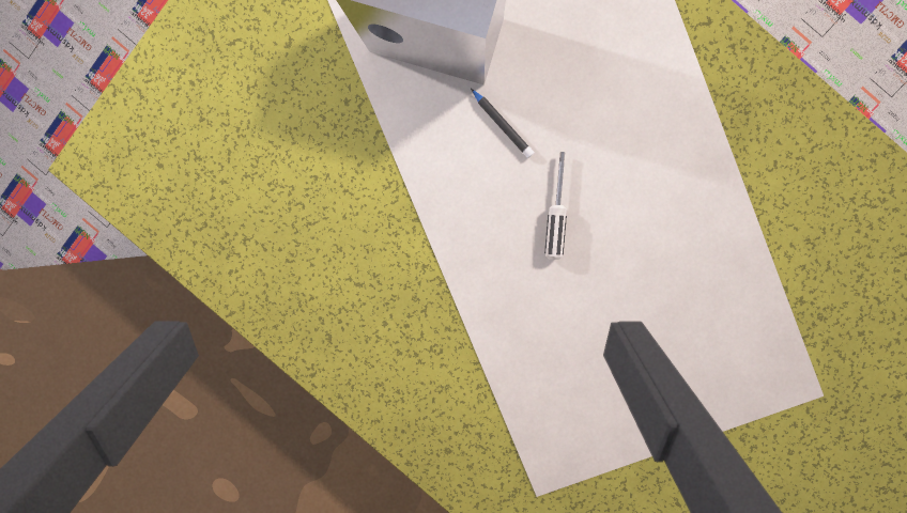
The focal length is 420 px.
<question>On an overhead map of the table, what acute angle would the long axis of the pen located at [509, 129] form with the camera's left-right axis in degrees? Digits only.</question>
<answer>48</answer>
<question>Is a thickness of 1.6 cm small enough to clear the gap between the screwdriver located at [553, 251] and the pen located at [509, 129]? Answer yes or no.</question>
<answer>yes</answer>
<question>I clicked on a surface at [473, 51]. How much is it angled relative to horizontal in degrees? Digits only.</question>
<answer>90</answer>
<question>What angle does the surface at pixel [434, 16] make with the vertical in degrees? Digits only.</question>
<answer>90</answer>
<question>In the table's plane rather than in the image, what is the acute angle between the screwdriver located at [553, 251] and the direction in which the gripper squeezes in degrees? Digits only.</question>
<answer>87</answer>
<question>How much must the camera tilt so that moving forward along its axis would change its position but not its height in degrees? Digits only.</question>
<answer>84</answer>
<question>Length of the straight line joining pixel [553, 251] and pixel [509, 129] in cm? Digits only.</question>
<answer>12.7</answer>
